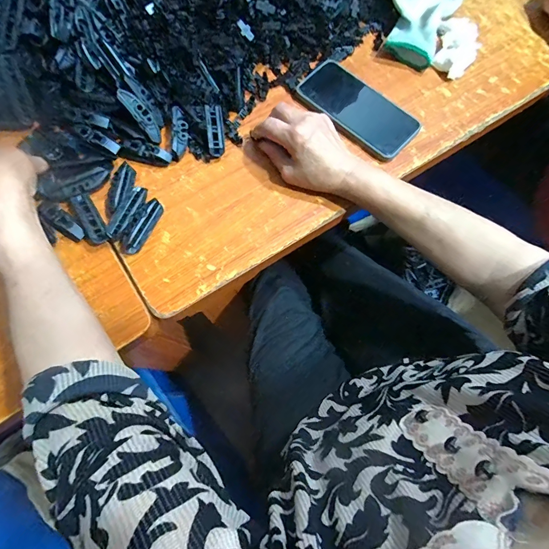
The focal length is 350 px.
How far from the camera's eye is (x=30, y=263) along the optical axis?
30.1cm

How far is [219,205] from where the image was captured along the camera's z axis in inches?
17.19

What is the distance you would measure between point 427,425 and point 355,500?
8.4 centimetres

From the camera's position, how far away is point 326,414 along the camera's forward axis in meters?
0.39

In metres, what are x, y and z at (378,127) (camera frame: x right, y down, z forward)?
(0.135, -0.190, 0.454)

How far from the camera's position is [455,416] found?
0.878 feet

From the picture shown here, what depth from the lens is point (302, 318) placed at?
0.57 meters

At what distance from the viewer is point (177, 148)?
0.45 metres

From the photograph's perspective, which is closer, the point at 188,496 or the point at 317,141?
the point at 188,496

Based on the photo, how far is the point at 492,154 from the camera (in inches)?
25.65

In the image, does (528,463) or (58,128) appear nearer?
(528,463)

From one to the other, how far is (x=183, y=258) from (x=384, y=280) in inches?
12.36

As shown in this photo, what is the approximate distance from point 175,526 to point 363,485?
0.13 meters

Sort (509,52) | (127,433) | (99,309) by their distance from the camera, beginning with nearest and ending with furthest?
(127,433) < (99,309) < (509,52)

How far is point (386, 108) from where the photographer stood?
0.47m

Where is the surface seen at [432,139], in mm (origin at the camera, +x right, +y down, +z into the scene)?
(213, -182, 471)

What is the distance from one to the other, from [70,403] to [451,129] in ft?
1.76

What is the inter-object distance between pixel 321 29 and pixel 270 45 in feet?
0.27

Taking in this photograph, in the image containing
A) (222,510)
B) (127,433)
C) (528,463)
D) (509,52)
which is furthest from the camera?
(509,52)

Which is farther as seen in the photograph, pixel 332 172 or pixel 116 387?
pixel 332 172

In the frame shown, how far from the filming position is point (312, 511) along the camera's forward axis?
9.57 inches

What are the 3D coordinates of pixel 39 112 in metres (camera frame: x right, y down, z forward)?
(-0.303, -0.209, 0.453)

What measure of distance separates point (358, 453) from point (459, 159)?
63.7 centimetres
